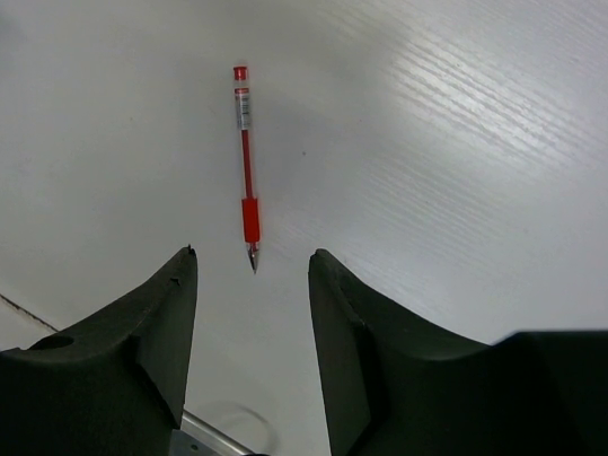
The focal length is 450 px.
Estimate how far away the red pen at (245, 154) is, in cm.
30.0
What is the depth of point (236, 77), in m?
0.272
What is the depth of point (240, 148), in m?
0.287
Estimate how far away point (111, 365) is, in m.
0.060
